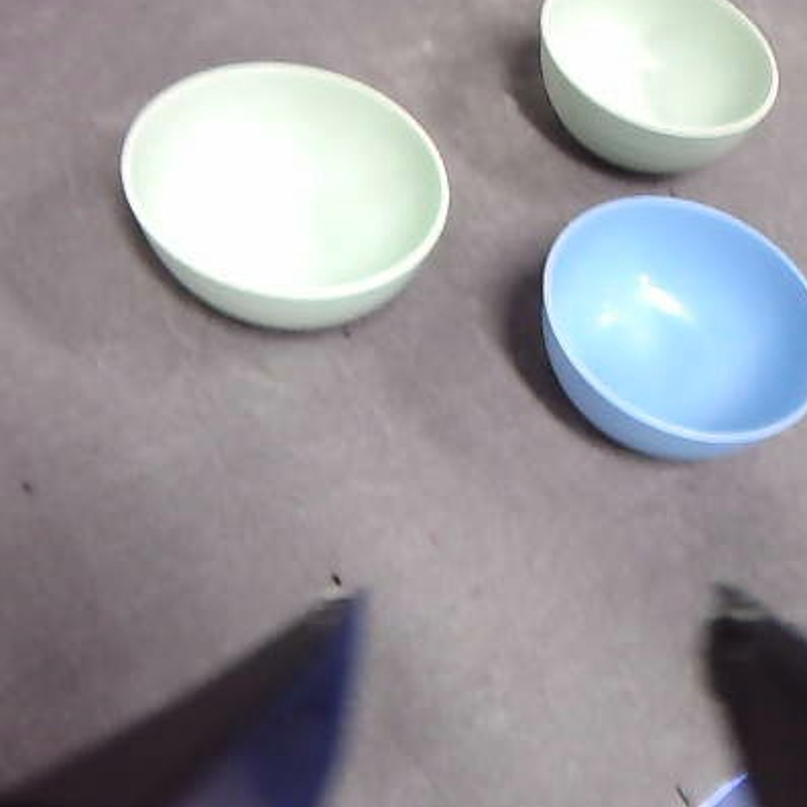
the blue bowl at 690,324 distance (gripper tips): 358 mm
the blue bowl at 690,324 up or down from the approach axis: down
